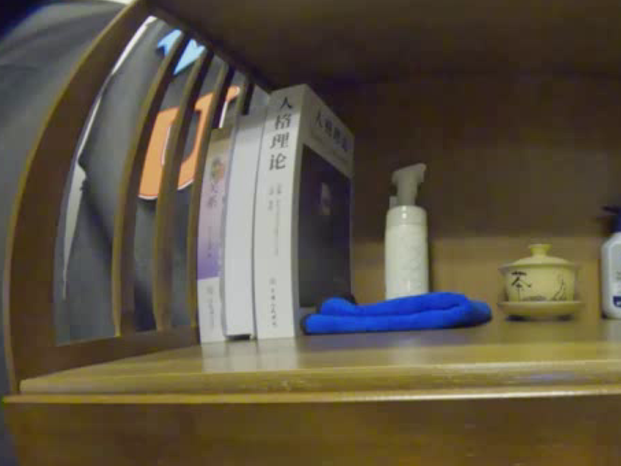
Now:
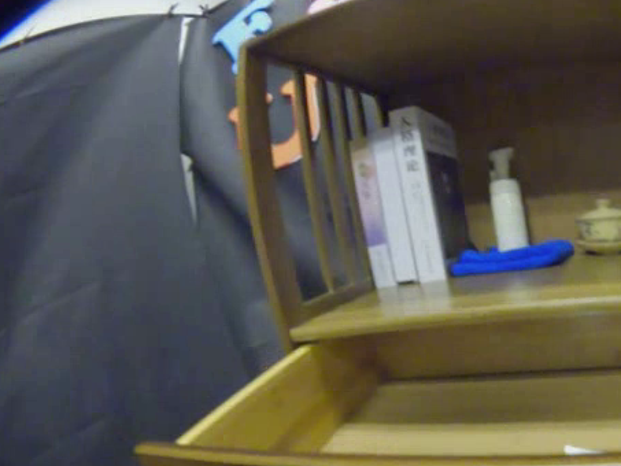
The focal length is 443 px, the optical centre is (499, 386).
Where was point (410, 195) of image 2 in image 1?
[265, 204]
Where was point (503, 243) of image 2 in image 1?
[392, 293]
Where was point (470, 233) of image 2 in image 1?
[352, 283]
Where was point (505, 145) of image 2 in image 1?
[416, 162]
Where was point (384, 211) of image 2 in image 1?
[227, 228]
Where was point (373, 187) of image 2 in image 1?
[221, 192]
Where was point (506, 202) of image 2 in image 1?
[405, 237]
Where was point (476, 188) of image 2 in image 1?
[368, 219]
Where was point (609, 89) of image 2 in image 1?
[564, 108]
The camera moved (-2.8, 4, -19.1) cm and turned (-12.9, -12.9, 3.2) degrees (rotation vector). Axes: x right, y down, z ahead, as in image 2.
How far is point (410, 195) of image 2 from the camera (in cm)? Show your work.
In image 1: (265, 204)
Lens distortion: too large to triangulate
Depth by eye ~ 47.3 cm
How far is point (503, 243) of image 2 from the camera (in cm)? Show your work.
In image 1: (392, 293)
Lens distortion: too large to triangulate
Depth by eye ~ 58.7 cm
